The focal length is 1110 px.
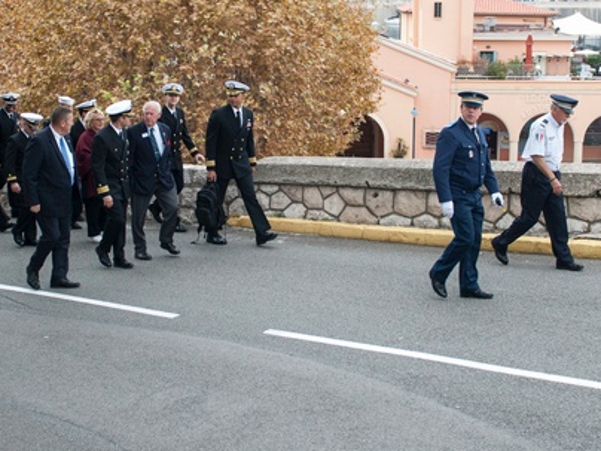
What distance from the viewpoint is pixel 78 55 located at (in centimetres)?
2185

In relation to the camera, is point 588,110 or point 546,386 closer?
point 546,386

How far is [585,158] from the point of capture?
66.1 m

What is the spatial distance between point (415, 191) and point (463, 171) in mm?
2742

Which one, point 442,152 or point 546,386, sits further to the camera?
point 442,152

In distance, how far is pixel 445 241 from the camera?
11.6m

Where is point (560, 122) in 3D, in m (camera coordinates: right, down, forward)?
(2.44, -0.97, 10.38)

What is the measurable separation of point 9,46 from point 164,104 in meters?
13.2

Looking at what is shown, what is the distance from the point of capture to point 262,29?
21.8m

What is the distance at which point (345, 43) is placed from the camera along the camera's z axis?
2799cm

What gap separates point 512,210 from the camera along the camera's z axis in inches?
451

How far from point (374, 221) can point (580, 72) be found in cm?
5535

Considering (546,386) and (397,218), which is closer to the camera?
(546,386)

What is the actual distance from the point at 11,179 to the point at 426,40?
182 feet

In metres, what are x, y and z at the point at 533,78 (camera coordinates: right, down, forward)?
(12.72, -8.05, 60.25)

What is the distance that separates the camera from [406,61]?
5305 centimetres

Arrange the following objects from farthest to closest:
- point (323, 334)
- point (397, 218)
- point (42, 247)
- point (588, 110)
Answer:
point (588, 110) > point (397, 218) > point (42, 247) > point (323, 334)

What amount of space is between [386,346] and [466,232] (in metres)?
1.69

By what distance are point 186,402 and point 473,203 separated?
11.9ft

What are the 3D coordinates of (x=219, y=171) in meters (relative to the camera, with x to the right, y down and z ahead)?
(-0.90, -0.60, 12.36)

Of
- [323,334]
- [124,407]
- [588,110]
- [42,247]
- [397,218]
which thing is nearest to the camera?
[124,407]

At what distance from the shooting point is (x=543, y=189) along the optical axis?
10.2 meters

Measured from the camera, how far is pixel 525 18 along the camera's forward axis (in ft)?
250
